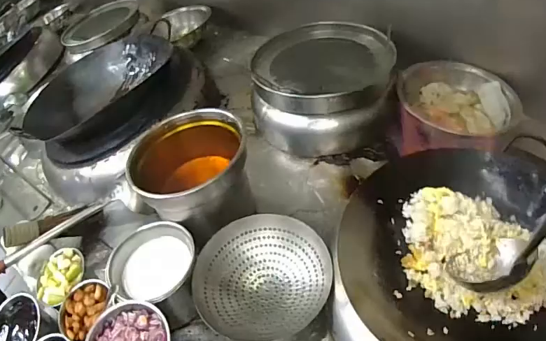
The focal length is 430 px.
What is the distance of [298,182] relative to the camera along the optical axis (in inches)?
38.35

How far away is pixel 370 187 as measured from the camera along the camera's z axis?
690 millimetres

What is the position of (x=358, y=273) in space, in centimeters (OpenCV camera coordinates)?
(11.5, 13.8, 56.1)

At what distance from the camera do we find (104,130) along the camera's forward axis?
990 mm

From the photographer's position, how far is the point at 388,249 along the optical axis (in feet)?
2.120

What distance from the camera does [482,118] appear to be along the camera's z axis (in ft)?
3.105

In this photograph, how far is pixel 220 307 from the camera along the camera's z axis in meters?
0.725

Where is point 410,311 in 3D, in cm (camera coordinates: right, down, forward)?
(19.9, 20.5, 58.1)

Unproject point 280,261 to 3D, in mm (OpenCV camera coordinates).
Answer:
(12, 156, 733)

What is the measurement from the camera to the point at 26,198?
116.1 cm

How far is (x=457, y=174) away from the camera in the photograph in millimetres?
707

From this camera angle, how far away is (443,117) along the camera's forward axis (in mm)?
975
